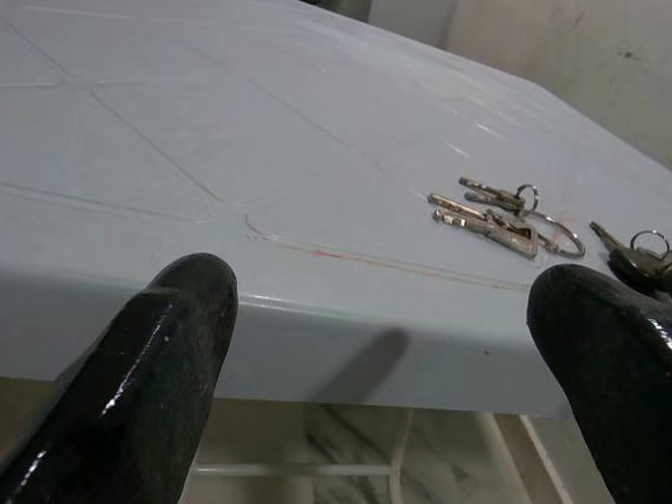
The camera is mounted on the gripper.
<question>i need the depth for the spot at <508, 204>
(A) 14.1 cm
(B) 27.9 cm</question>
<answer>B</answer>
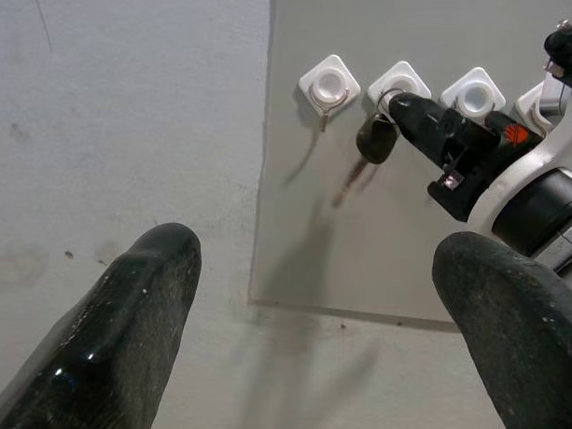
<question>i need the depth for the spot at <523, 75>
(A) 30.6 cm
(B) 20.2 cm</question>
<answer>A</answer>
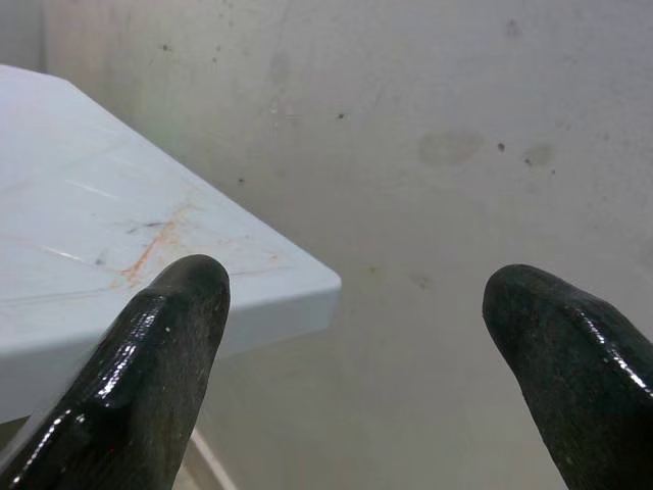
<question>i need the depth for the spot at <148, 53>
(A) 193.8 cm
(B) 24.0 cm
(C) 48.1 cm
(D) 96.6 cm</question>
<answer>D</answer>
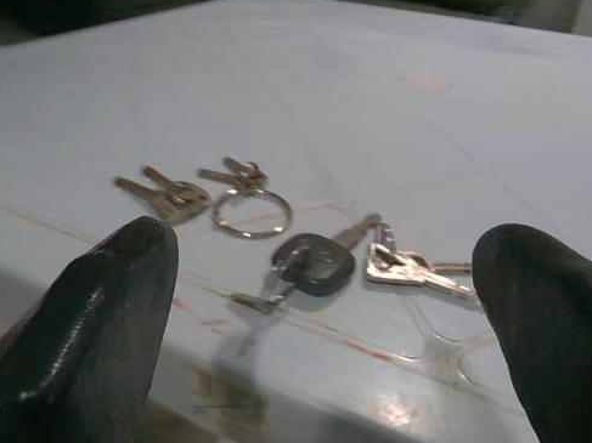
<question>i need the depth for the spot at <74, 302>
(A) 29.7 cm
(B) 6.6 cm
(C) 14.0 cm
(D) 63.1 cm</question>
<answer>B</answer>
